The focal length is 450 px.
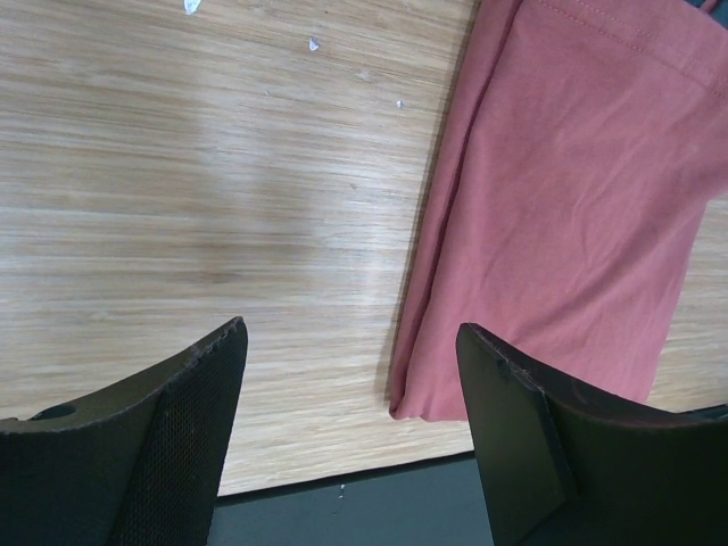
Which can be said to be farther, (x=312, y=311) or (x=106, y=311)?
(x=312, y=311)

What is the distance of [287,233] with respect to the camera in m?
0.198

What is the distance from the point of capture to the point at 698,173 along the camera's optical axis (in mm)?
295

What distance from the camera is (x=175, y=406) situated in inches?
3.55

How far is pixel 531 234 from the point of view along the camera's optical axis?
9.95 inches

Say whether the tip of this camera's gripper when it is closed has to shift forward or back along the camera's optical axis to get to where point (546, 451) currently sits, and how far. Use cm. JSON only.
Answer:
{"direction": "back", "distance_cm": 6.7}

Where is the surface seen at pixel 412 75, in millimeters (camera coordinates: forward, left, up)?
(201, -21, 90)

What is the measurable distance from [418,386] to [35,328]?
17.7 centimetres

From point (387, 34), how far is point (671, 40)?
0.593 ft

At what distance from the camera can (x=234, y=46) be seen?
0.170 metres

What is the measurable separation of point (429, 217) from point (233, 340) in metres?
0.125

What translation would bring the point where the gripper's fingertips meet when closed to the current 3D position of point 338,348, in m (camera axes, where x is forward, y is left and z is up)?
(0.075, 0.010, -0.018)

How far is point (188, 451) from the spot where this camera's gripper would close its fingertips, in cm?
6.6

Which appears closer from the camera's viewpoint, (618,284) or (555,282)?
(555,282)

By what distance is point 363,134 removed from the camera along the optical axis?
0.654 ft

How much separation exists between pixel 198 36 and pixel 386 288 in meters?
0.134

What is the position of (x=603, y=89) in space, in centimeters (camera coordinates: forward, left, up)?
(24.4, -13.2, 10.3)

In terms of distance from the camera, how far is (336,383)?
22.9 centimetres

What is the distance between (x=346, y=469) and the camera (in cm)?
24.7

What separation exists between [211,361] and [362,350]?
125mm

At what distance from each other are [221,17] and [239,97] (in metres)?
0.028

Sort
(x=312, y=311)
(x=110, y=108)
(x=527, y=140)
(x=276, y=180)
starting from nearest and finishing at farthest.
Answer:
1. (x=110, y=108)
2. (x=276, y=180)
3. (x=312, y=311)
4. (x=527, y=140)

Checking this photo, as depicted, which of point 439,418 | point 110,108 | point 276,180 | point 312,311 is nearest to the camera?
point 110,108

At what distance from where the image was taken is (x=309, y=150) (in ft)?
0.630

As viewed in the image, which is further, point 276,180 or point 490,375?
point 276,180

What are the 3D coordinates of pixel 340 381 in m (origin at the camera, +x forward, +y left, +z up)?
(0.230, 0.013, -0.055)

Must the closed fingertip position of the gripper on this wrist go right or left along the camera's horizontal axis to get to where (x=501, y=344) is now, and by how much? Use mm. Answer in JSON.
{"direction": "right", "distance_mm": 40}
